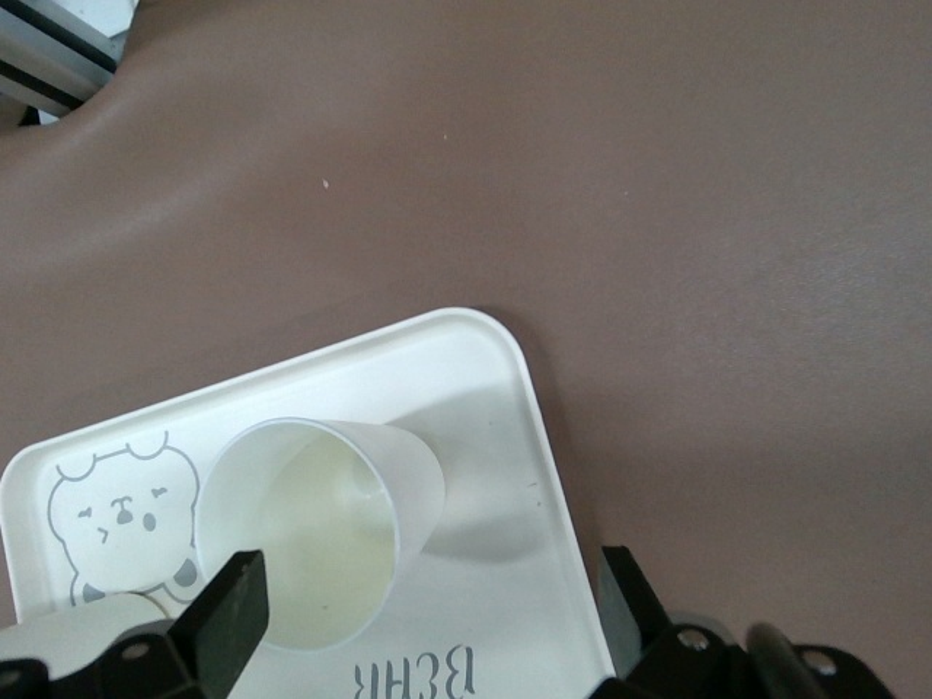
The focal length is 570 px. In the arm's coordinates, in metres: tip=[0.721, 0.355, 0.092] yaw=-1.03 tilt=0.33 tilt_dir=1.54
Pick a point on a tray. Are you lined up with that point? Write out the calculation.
Tray: at (490, 618)
Where the gripper would land: (500, 497)
Error right in the image ≈ -0.006 m
Error up in the image ≈ -0.053 m
Image right, in the arm's axes = (cos(yaw), sin(yaw)) = (cos(-1.03), sin(-1.03)) = (0.515, -0.857)
Image up, in the arm's axes = (-sin(yaw), cos(yaw)) = (0.857, 0.515)
Move = error right × image right + error up × image up = -0.006 × (0.515, -0.857) + (-0.053) × (0.857, 0.515) = (-0.049, -0.022) m
New position = tip + move = (0.721, 0.355) + (-0.049, -0.022) = (0.672, 0.333) m
Distance to move = √((-0.049)² + (-0.022)²) = 0.054 m
Lined up (within 0.02 m)? 0.054 ≥ 0.02, so no
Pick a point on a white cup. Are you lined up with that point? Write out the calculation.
White cup: at (338, 501)
Where the gripper would land: (500, 497)
Error right in the image ≈ -0.080 m
Error up in the image ≈ -0.005 m
Image right, in the arm's axes = (cos(yaw), sin(yaw)) = (cos(-1.03), sin(-1.03)) = (0.515, -0.857)
Image up, in the arm's axes = (-sin(yaw), cos(yaw)) = (0.857, 0.515)
Move = error right × image right + error up × image up = -0.080 × (0.515, -0.857) + (-0.005) × (0.857, 0.515) = (-0.045, 0.066) m
New position = tip + move = (0.721, 0.355) + (-0.045, 0.066) = (0.676, 0.421) m
Distance to move = √((-0.045)² + 0.066²) = 0.080 m
Lined up (within 0.02 m)? 0.080 ≥ 0.02, so no
